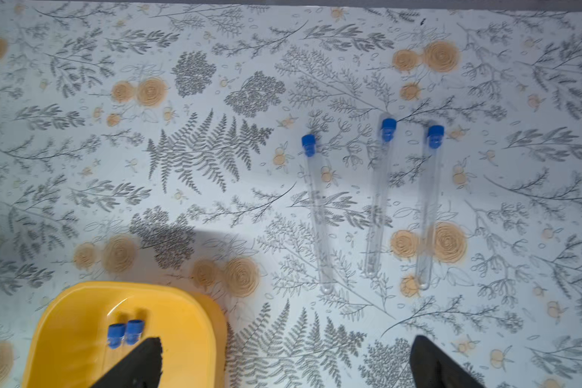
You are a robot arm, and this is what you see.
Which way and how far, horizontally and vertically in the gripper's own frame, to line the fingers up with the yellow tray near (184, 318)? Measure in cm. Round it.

left: 10, down: 13

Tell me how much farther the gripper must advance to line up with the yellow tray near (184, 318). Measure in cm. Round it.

13

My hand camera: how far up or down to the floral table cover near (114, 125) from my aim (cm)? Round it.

up: 3

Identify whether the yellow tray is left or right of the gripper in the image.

left

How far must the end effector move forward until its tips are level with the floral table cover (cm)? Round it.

27

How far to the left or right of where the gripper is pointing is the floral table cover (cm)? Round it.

left: 22

